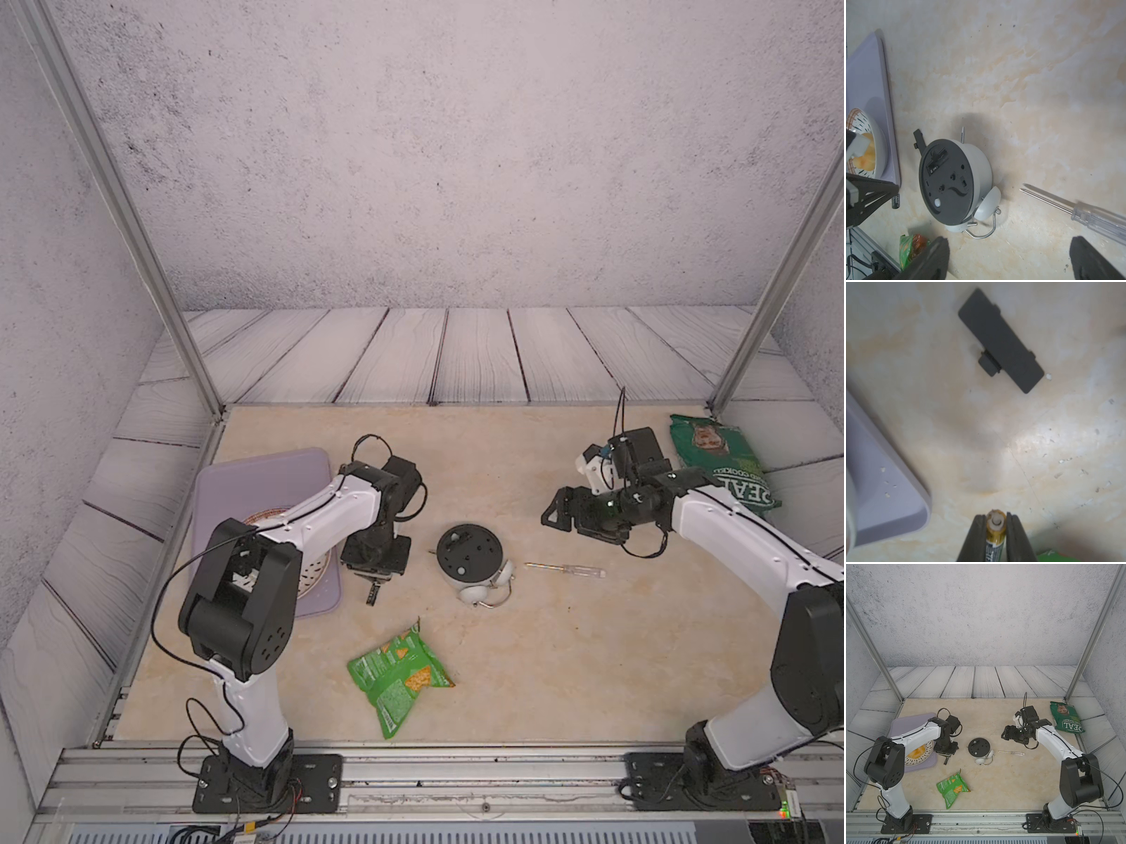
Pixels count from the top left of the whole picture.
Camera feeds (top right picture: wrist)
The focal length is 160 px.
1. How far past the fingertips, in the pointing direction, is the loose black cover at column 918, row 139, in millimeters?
246 mm
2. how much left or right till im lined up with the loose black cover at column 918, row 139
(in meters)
0.204 m to the left
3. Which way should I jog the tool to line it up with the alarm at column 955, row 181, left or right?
Left
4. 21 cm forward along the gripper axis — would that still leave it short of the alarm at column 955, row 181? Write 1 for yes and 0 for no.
0
